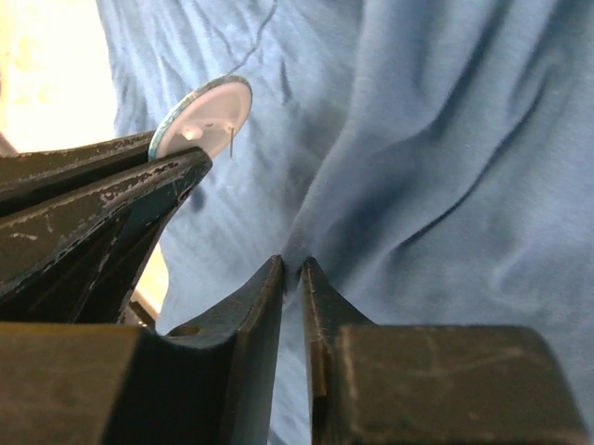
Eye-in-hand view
Which sits further from the lens, point column 275, row 134 or point column 33, row 48?
point column 33, row 48
Which sits further from the lens, point column 136, row 57 or point column 164, row 164?
point column 136, row 57
Which sits further from the lens, point column 94, row 363 or point column 327, row 94?
point column 327, row 94
Find the distance between point column 453, row 63 and the camera. I need it in centimetres.
~10.3 cm
Taking depth into account, what's the distance between point column 136, row 57 and point column 327, row 94? I need it in centimetres.
~13.2 cm
Let me check the distance from point column 453, row 63 to point column 94, row 363. I need it in centimetres.
~11.0 cm
